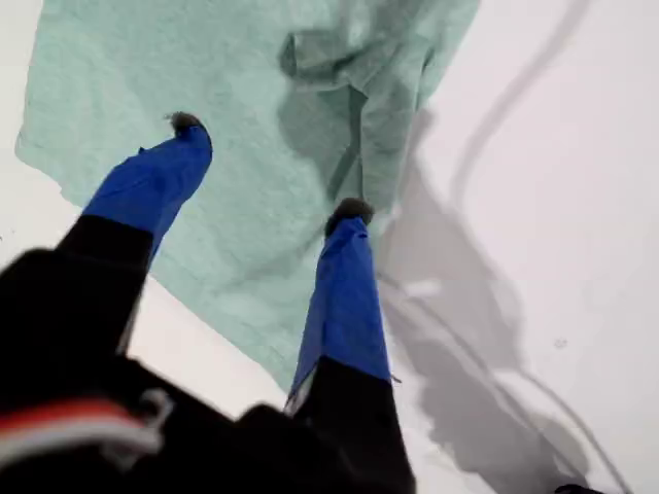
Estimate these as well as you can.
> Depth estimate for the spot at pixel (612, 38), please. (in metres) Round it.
0.20m
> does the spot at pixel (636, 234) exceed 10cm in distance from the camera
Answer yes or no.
Yes
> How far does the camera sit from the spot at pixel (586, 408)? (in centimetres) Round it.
26cm
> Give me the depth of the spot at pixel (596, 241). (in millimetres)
229mm
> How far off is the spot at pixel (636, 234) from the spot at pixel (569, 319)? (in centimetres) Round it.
5cm
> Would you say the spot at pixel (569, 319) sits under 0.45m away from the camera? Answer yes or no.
Yes
